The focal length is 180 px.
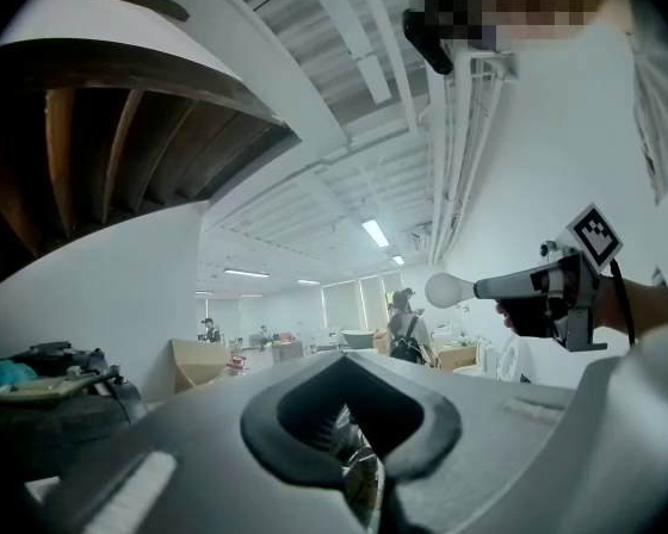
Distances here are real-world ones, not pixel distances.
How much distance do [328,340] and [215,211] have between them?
5048 millimetres

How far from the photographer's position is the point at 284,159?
3.927ft

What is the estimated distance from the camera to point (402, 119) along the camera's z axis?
99.7cm

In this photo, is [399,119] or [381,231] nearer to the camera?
[399,119]

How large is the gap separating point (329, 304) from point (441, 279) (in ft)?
17.23

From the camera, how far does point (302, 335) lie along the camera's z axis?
5.17 m

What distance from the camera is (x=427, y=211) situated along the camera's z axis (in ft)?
8.90

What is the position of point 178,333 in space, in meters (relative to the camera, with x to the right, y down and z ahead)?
(-1.346, 0.577, 1.237)

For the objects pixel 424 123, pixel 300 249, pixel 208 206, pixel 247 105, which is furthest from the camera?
pixel 300 249

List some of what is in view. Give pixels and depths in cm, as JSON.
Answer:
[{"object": "white scoop", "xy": [441, 290], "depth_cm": 21.7}]

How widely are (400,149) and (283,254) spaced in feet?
9.47

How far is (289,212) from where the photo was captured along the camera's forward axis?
2.35 meters

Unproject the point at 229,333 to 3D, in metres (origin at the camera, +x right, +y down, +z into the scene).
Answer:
(-3.204, 2.039, 4.950)

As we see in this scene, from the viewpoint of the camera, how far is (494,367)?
1.59 metres

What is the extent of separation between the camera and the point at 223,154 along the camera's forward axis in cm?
104.6

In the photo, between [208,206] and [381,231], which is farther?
[381,231]

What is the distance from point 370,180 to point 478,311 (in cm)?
271.5

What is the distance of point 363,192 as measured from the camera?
2117 mm
